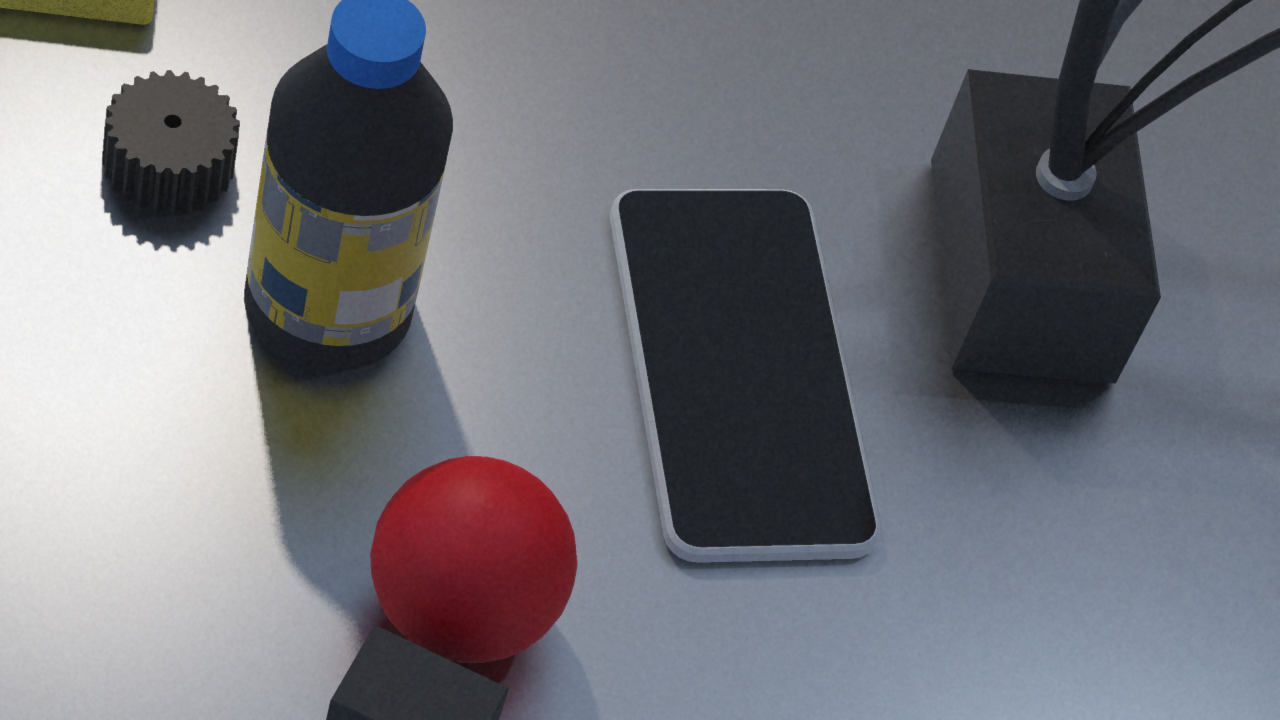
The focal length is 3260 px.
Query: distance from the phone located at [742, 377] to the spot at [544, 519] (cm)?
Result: Around 13.9 cm.
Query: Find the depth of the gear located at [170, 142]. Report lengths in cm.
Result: Around 113.9 cm.
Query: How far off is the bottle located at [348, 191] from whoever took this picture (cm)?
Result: Around 104.5 cm.
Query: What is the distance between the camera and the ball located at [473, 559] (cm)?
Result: Around 101.8 cm.
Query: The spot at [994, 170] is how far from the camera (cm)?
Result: Around 115.8 cm.
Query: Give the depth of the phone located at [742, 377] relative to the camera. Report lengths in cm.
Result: Around 114.5 cm.
